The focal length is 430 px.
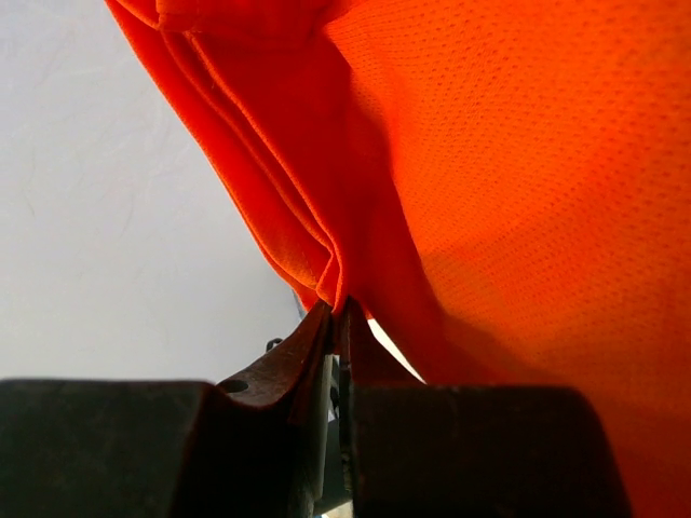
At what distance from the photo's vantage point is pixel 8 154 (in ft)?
1.474

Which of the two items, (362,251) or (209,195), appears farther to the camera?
(209,195)

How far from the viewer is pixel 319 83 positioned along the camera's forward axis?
0.129m

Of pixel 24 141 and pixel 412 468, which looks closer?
pixel 412 468

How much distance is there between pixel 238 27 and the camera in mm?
118

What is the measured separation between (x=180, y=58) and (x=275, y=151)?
0.037m

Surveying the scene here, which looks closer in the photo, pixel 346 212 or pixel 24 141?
pixel 346 212

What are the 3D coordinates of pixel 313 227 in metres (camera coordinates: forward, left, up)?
(0.135, 0.013, 0.009)

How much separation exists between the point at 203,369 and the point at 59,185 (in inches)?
11.68

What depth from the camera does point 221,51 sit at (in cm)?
12.0

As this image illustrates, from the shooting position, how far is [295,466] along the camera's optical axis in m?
0.061

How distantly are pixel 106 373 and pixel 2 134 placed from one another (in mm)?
307

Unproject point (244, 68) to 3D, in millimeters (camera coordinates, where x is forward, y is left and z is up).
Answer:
(123, 32, 55)

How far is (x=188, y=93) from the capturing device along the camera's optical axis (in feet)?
0.416

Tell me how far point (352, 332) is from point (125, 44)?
0.496 m

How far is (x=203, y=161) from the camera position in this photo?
51.9 cm

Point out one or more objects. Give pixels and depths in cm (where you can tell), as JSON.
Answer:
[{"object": "counter", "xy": [108, 217], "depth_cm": 50.1}, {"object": "orange-red shirt", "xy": [518, 173]}]

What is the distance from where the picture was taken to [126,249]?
0.518 m
